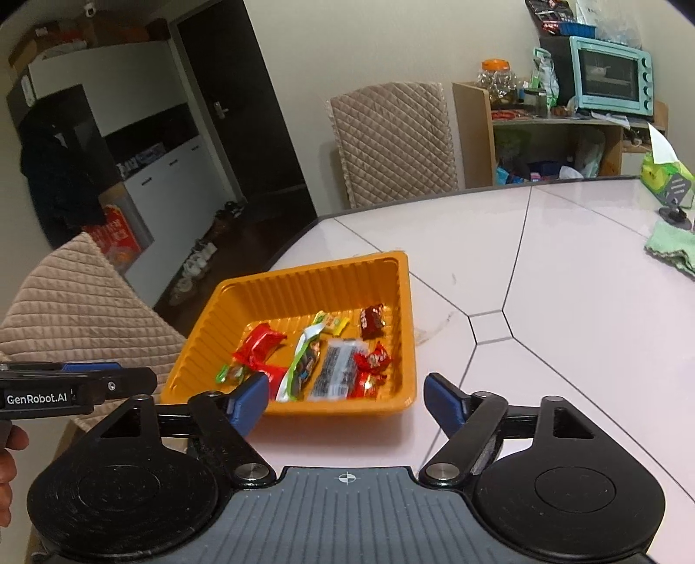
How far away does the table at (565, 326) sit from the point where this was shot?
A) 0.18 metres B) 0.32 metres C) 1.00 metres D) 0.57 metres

B

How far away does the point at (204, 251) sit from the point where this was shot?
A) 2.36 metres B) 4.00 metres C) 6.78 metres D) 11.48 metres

A

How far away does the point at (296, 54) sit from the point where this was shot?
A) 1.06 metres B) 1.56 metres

A

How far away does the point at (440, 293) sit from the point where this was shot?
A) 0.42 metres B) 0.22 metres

A

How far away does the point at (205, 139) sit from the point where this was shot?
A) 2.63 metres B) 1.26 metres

A

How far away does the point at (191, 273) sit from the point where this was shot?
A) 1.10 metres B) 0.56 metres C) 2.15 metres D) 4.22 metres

C

